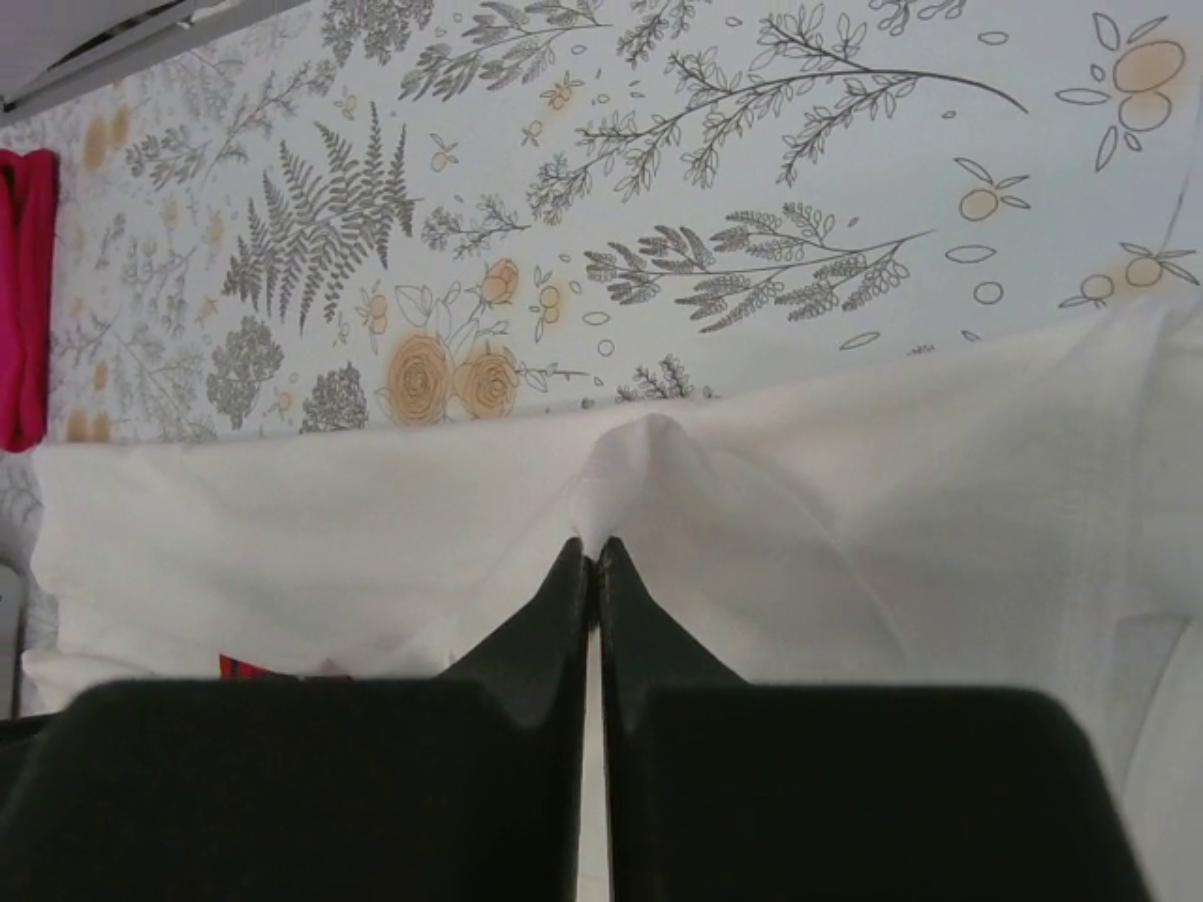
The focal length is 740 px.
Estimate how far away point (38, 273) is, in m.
0.54
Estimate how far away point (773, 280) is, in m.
0.22
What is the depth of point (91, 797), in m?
0.03
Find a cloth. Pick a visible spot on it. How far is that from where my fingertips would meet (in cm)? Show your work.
Where the fingertips would meet: pixel (595, 554), depth ≈ 14.9 cm
Cloth: pixel (19, 271), depth ≈ 52.9 cm
Ahead = object depth − fingertip depth = 52.9 − 14.9 = 38.0 cm
Right of the fingertips ≈ -42.1 cm
Down from the fingertips ≈ -15.5 cm
Straight-line distance = √(ahead² + right² + down²) = √(38.0² + (-42.1)² + (-15.5)²) = 58.8 cm
